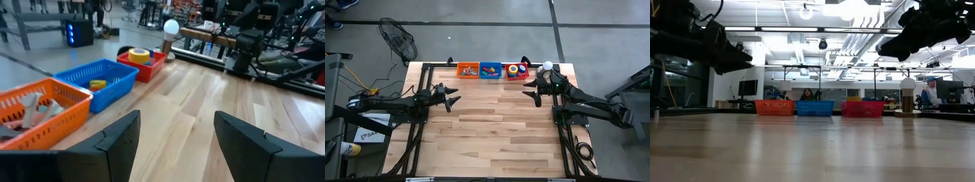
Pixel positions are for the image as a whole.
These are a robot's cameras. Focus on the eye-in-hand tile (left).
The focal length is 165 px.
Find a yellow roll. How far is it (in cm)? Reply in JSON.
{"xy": [139, 54], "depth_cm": 46.1}
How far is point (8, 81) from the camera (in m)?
1.885
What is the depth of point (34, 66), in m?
2.284
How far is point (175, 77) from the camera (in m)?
0.552
